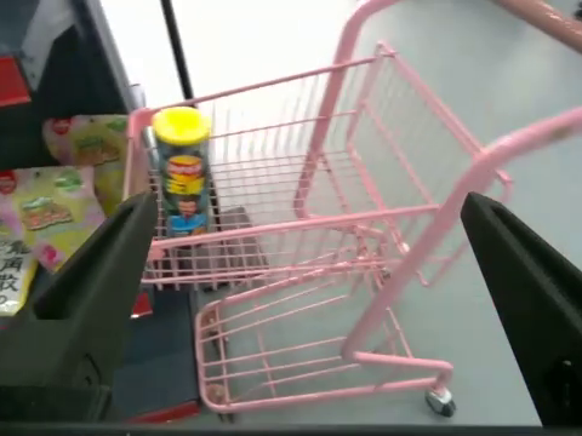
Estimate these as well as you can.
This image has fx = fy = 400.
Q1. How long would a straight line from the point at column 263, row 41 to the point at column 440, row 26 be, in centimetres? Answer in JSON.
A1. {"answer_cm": 117.9}

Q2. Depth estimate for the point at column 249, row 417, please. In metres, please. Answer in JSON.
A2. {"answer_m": 0.990}

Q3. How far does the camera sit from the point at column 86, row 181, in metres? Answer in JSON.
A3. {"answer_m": 0.574}

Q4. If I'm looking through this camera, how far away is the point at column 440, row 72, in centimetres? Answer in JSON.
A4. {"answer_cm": 223.6}

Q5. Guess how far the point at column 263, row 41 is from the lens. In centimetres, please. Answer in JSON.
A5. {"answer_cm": 222.0}

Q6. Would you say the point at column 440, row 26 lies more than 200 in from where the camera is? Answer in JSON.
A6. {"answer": false}

